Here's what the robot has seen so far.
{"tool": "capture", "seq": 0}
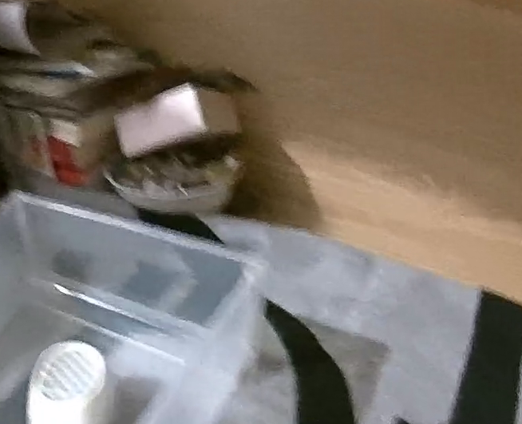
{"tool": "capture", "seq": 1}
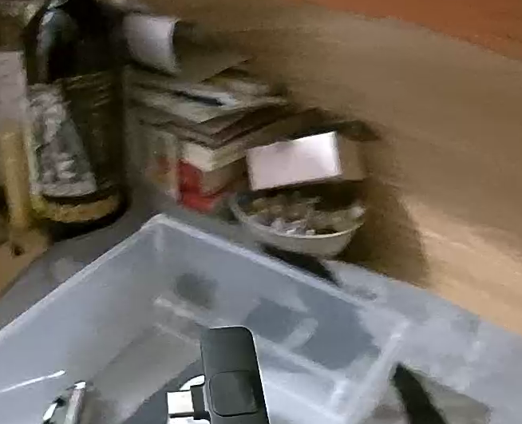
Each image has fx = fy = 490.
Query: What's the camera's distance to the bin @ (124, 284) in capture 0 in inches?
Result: Approx. 10.9 inches.
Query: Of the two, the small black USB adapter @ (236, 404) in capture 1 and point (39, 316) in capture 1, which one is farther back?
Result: Point (39, 316) in capture 1.
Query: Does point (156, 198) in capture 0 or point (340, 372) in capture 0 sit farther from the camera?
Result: Point (156, 198) in capture 0.
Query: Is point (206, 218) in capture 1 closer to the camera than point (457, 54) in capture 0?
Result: No.
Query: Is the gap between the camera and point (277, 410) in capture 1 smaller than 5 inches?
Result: No.
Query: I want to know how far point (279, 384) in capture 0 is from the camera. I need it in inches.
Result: Approx. 10.3 inches.
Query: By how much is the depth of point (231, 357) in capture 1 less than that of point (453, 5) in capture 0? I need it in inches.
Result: 6.6 inches.
